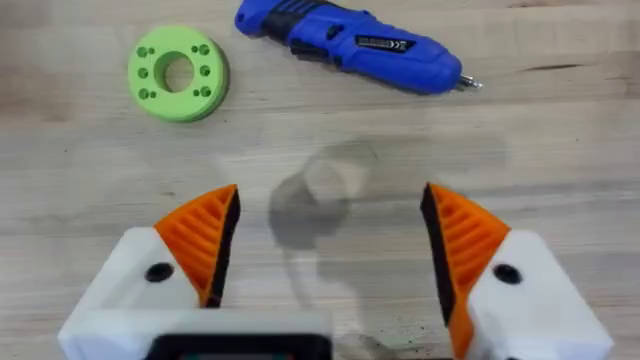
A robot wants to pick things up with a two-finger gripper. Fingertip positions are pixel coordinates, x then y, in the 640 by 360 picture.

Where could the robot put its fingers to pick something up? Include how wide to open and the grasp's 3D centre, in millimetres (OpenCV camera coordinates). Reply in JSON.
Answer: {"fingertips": [[184, 73], [211, 29]], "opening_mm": 50, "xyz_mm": [-121, -118, 351]}

